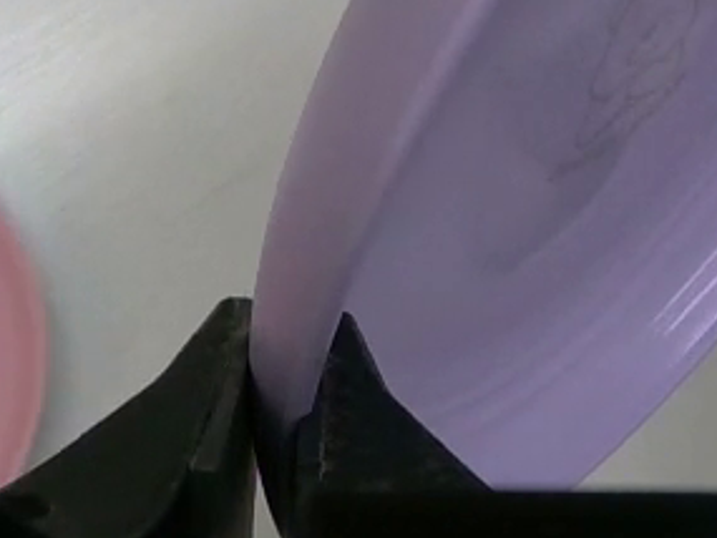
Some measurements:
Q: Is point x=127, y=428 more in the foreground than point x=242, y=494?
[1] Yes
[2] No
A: 1
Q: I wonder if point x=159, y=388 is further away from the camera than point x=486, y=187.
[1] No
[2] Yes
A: 1
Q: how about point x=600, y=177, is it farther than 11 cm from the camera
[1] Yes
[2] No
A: 1
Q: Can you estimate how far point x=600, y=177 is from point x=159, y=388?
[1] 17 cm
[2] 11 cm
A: 2
